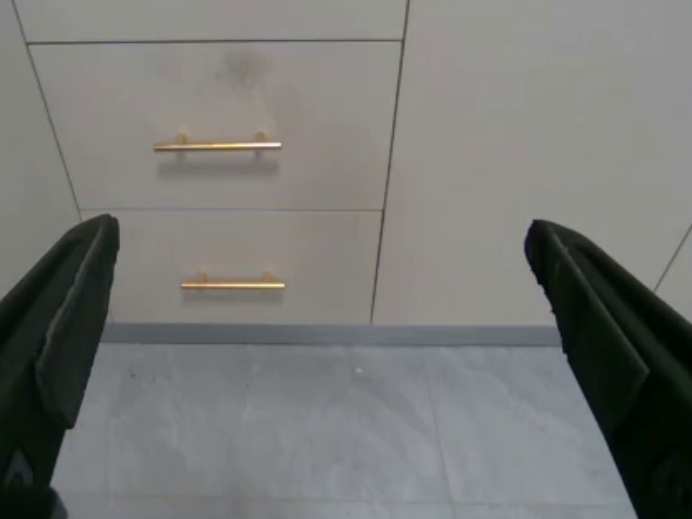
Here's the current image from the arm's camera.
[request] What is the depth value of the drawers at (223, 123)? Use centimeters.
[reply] It's roughly 66.1 centimeters from the lens.
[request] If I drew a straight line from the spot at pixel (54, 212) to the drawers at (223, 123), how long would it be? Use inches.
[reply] Approximately 11.6 inches.
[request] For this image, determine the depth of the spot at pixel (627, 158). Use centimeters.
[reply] About 74.8 centimeters from the camera.
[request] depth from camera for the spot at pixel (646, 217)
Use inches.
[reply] 32.3 inches.
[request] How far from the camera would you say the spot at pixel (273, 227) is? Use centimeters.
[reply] I'd say 78.2 centimeters.
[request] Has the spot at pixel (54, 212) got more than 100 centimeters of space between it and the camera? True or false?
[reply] false
